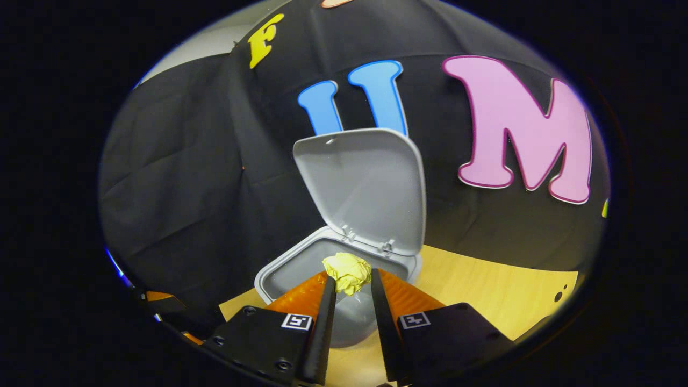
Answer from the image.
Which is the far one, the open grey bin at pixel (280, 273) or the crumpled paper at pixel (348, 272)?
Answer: In terms of distance to the camera, between the open grey bin at pixel (280, 273) and the crumpled paper at pixel (348, 272) the larger belongs to the open grey bin.
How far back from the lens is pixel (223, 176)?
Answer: The distance from the camera to pixel (223, 176) is 566 mm.
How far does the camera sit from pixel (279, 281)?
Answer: Relative to the camera, pixel (279, 281) sits at a depth of 235 mm.
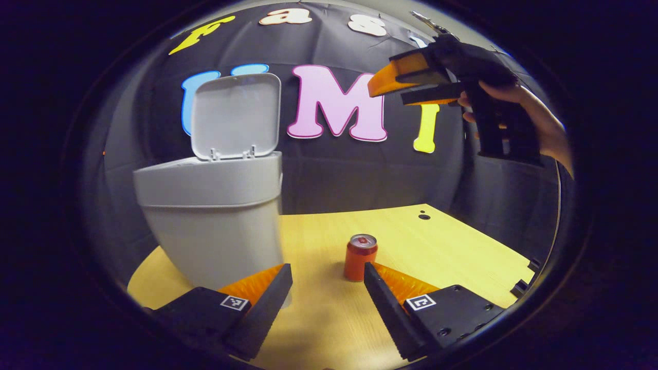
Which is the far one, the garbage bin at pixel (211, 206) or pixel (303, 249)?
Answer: In terms of distance to the camera, between the garbage bin at pixel (211, 206) and pixel (303, 249) the larger belongs to pixel (303, 249).
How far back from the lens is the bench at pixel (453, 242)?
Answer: The distance from the camera to the bench at pixel (453, 242) is 437 mm.
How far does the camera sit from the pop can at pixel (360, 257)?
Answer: Relative to the camera, the pop can at pixel (360, 257) sits at a depth of 296 mm.
